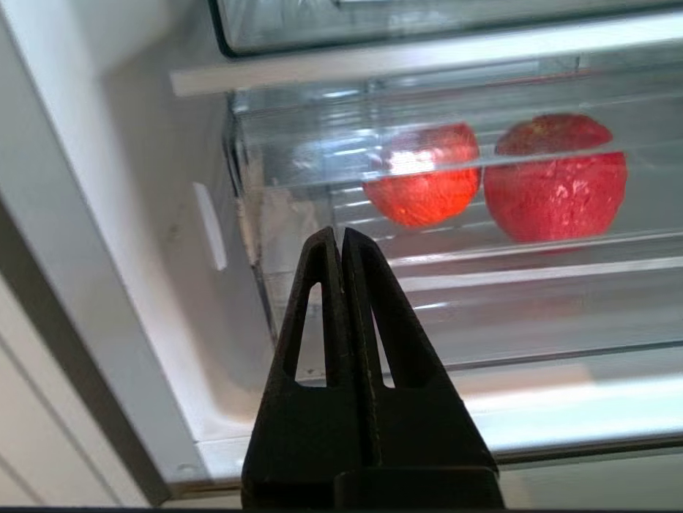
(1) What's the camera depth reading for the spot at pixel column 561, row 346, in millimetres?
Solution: Its depth is about 264 millimeters.
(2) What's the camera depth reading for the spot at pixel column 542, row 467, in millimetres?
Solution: Its depth is about 266 millimeters.
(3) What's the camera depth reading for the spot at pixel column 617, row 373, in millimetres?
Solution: Its depth is about 252 millimeters.
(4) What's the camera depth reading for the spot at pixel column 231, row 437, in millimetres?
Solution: Its depth is about 238 millimeters.
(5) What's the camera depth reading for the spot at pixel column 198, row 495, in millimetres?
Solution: Its depth is about 258 millimeters.
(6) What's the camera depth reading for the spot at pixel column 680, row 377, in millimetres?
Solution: Its depth is about 253 millimeters.
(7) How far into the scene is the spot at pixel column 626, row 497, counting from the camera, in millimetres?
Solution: Close to 261 millimeters.
